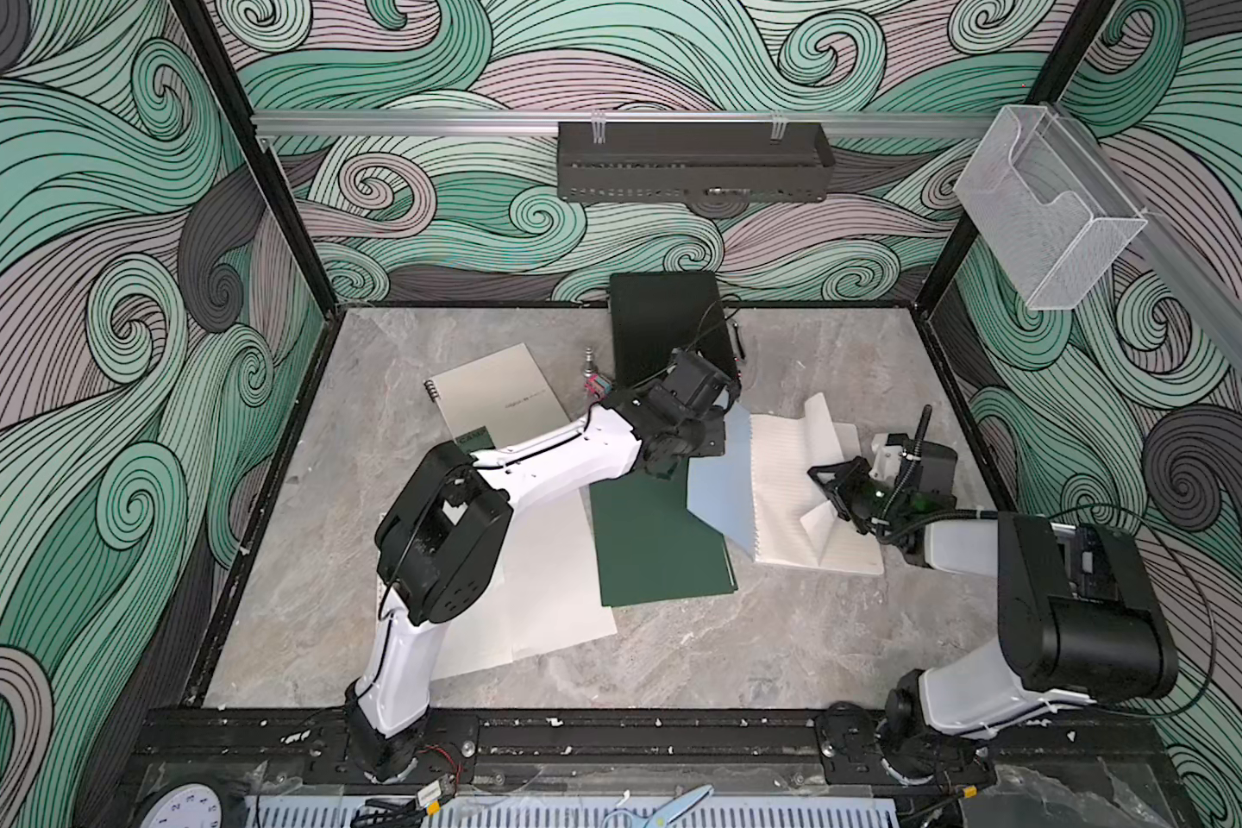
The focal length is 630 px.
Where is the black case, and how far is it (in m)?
(655, 314), 1.166 m
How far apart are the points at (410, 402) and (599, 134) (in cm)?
55.2
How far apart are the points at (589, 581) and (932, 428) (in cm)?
62.8
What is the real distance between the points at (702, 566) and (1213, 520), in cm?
58.4
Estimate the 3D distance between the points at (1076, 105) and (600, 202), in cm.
71.3
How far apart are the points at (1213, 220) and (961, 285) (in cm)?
47.4
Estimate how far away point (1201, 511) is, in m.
0.710
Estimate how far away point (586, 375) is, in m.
1.119
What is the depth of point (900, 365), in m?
1.151
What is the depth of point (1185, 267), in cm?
69.9
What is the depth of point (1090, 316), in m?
0.870
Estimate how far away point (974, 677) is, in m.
0.569
